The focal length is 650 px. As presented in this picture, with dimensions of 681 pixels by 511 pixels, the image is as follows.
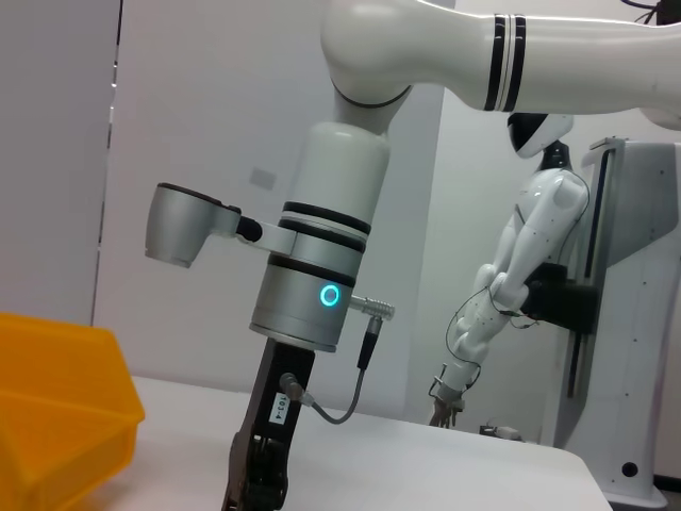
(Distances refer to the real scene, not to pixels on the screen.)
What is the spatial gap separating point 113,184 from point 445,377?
1.392 meters

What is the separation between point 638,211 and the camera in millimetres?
1862

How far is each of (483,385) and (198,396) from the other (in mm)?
1886

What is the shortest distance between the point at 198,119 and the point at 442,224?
1707mm

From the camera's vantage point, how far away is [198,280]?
2.632 ft

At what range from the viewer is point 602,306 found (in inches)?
75.01

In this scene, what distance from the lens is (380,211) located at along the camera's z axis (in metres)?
0.769

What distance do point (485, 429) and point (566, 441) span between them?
0.332 m

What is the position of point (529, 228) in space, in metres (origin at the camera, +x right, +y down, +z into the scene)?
(0.538, -0.083, 1.792)

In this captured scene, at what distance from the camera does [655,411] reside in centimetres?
193.7

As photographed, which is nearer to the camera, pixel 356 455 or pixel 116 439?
pixel 116 439

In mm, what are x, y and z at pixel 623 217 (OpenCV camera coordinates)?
(826, -117, 1868)

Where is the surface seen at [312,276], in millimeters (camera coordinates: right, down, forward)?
(-14, 12, 437)

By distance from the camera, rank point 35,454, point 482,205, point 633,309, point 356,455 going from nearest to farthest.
point 35,454, point 356,455, point 633,309, point 482,205

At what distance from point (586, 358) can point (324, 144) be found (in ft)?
5.622

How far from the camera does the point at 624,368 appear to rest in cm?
191.7

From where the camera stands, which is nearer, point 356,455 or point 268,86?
point 356,455

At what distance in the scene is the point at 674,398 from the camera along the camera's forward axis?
250.5 cm

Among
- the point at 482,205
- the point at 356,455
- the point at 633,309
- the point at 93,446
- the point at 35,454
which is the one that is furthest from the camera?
the point at 482,205

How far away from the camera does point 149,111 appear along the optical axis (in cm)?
79.3

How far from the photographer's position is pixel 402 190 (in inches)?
30.12

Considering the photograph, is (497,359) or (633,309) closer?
(633,309)

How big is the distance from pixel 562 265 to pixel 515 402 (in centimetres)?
70.6
